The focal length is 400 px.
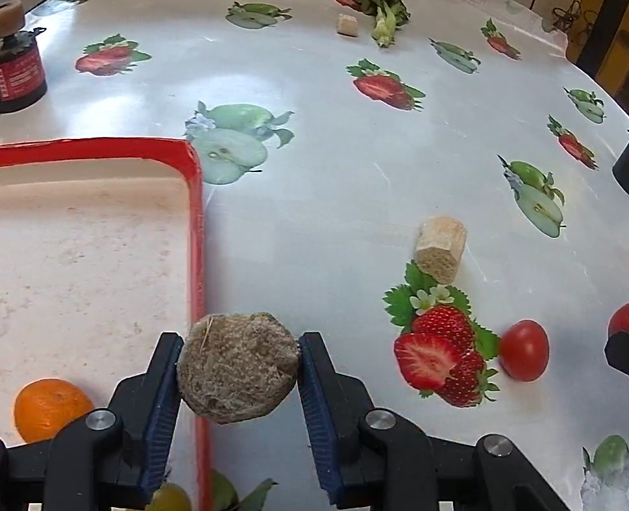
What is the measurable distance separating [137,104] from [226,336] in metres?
0.25

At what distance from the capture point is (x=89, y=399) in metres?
0.14

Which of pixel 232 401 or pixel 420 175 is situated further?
pixel 420 175

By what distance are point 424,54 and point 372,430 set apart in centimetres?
47.9

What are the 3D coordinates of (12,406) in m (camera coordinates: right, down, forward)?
(-0.134, 0.072, 0.134)

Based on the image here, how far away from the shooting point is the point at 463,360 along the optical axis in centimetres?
20.9

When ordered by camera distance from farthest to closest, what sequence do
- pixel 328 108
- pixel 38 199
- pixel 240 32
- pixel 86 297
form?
pixel 240 32
pixel 328 108
pixel 38 199
pixel 86 297

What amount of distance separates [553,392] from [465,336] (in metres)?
0.08

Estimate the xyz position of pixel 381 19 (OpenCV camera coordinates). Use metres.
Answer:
(0.093, -0.282, 0.423)

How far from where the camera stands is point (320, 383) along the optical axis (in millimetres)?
95

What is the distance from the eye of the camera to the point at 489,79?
1.481 feet

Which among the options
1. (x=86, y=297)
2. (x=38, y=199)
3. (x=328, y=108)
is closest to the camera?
(x=86, y=297)

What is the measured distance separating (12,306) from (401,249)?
0.23 meters

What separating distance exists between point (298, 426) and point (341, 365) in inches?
1.47

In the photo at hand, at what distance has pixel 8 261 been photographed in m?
0.17

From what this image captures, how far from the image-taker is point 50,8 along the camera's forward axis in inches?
13.98

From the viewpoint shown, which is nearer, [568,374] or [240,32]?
[568,374]

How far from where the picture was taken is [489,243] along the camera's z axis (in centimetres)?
26.8

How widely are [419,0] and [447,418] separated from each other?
58.6 cm

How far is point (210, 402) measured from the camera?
9.6 centimetres

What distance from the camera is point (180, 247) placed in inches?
8.21

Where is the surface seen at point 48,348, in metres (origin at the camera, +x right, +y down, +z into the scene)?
(-0.124, 0.046, 0.156)

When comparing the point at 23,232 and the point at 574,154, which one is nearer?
the point at 23,232
